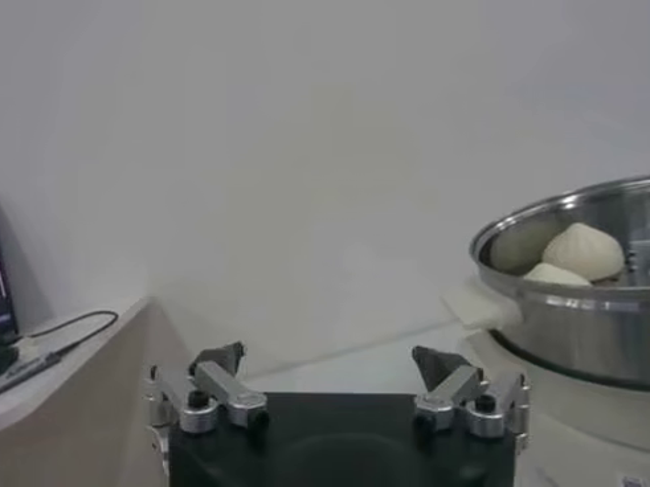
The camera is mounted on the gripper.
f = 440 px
distance camera the steamer near (x=629, y=324)
Give it in centimetres. Format: JSON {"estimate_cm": 28.3}
Tell me: point (x=585, y=359) or point (x=232, y=66), which is nearer the camera? Format: JSON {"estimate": "point (x=585, y=359)"}
How much distance separates the camera from point (x=13, y=52), in centimetres? Format: JSON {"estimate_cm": 70.0}
What's the distance to point (x=208, y=144) from the camera position, in centimetres? Format: JSON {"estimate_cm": 71.7}
In this picture, how far from the camera is point (x=262, y=266), in centimetres? Format: JSON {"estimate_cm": 75.0}
Give the depth of point (x=19, y=188) relative to the camera. Give it in centimetres. Format: JSON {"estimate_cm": 74.0}
